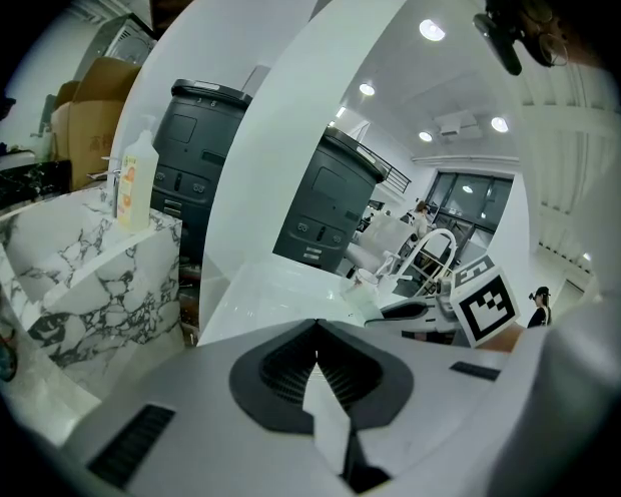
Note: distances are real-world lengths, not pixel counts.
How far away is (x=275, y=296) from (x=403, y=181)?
7746mm

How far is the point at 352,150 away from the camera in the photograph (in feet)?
1.997

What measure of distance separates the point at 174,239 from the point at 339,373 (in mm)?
530

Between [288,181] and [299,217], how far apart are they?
0.352 m

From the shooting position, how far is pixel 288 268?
0.446 meters

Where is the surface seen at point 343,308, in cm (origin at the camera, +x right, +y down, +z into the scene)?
(9.6, 17.7, 42.6)

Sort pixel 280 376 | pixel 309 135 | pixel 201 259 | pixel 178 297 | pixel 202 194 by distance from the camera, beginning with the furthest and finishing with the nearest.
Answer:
pixel 201 259, pixel 202 194, pixel 178 297, pixel 309 135, pixel 280 376

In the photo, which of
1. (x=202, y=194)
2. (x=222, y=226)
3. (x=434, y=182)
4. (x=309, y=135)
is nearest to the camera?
(x=309, y=135)

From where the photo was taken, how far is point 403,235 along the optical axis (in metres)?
1.292

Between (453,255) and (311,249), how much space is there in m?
0.661

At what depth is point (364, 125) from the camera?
4743 mm

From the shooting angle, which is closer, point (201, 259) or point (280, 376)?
point (280, 376)

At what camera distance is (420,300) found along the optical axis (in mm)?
198

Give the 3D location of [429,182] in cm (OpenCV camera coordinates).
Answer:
(540.5, -299.4, 549.0)

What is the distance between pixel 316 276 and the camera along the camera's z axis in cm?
47.2

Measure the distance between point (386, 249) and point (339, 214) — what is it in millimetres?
781

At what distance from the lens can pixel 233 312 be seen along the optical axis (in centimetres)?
23.9

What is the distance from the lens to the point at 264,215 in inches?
16.30

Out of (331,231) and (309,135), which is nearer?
(309,135)

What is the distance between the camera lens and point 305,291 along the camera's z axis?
0.405 m

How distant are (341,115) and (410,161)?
3627 mm

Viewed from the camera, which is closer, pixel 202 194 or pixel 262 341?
pixel 262 341

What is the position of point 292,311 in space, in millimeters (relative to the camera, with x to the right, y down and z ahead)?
(-40, 141, 325)
